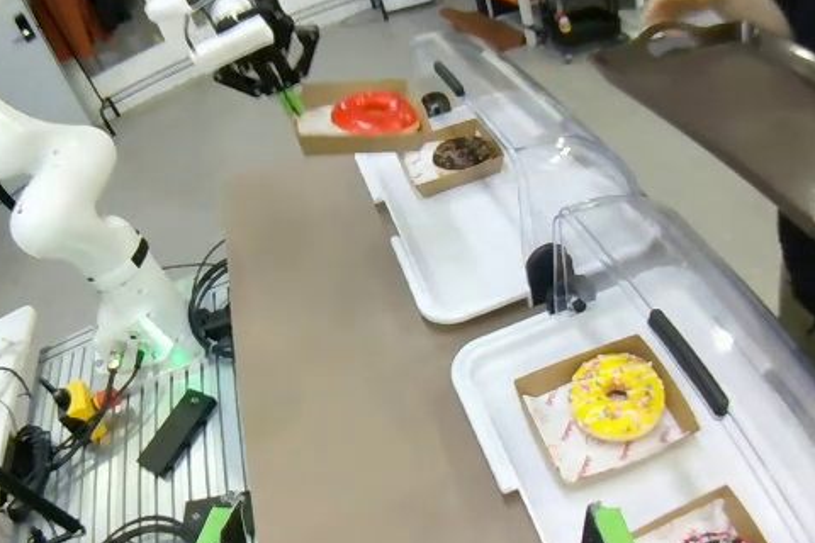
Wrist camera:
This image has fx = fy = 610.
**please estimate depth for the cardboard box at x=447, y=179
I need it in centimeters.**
About 85.9 cm from the camera.

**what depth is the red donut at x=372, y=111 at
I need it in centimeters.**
It's roughly 61.8 cm from the lens.

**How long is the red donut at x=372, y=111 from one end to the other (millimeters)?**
around 89 mm

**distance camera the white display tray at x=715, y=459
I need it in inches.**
Close to 20.2 in.

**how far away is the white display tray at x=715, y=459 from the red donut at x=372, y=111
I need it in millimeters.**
My estimate is 491 mm.

